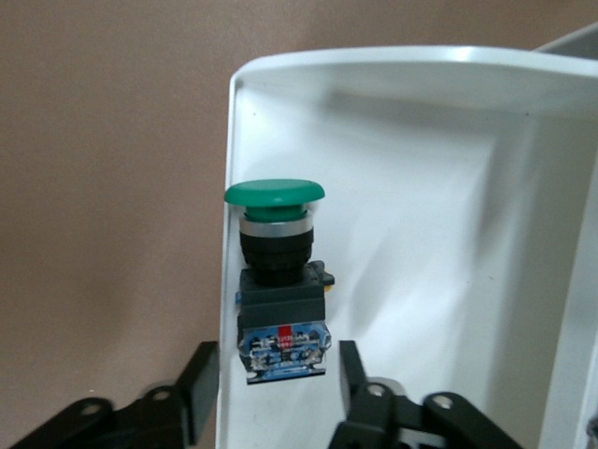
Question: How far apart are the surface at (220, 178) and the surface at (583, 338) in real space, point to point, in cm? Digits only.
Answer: 21.0

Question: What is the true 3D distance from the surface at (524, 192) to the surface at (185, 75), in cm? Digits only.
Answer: 20.4

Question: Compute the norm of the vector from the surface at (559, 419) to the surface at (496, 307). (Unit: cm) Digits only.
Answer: 5.5

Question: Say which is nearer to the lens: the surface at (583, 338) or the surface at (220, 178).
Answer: surface at (583, 338)

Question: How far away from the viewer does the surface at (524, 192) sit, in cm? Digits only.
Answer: 17.4

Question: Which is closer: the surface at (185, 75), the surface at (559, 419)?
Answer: surface at (559, 419)

